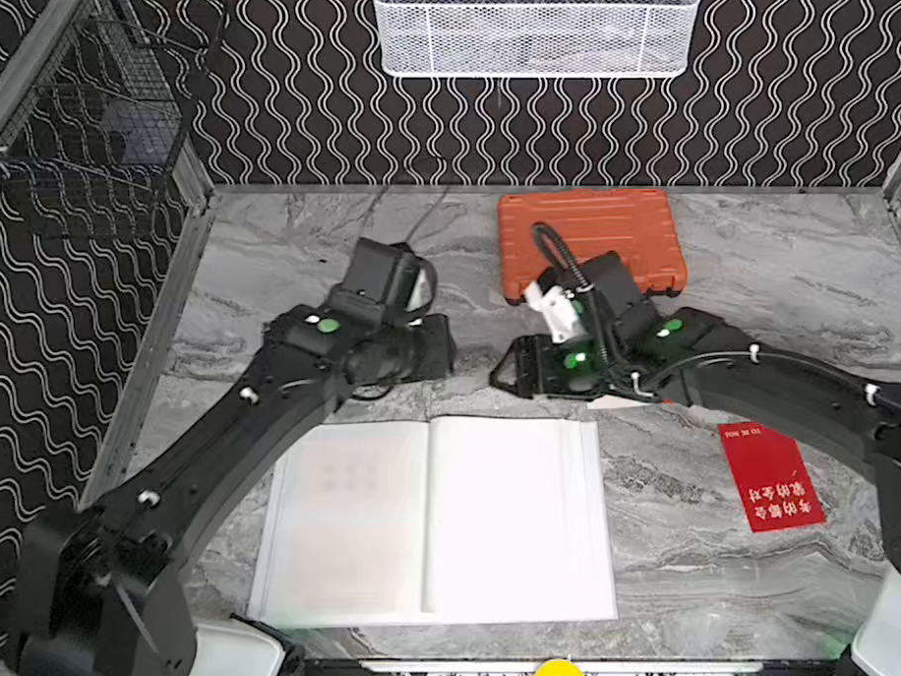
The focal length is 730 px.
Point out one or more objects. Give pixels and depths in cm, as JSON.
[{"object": "black wire mesh basket", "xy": [116, 91], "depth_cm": 105.1}]
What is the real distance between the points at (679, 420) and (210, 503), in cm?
65.2
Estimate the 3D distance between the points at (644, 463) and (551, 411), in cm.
13.8
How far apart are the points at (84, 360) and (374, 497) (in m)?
0.420
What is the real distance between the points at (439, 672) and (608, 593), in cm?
20.4
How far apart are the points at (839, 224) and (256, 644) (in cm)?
101.5
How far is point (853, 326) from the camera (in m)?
1.077
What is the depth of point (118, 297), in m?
1.035
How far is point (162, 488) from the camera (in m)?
0.458
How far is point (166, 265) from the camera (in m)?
1.192
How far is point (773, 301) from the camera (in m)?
1.097
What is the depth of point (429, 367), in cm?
75.0
